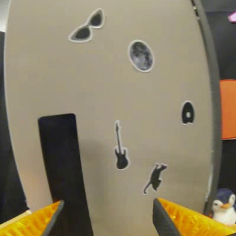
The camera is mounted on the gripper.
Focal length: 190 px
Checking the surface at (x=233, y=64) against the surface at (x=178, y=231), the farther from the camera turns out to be the surface at (x=233, y=64).
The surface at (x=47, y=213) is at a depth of 121 mm.
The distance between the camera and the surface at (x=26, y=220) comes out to 101 mm.
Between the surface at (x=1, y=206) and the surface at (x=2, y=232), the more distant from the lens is the surface at (x=1, y=206).
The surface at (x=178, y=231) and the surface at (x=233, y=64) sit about 827 mm from each other.
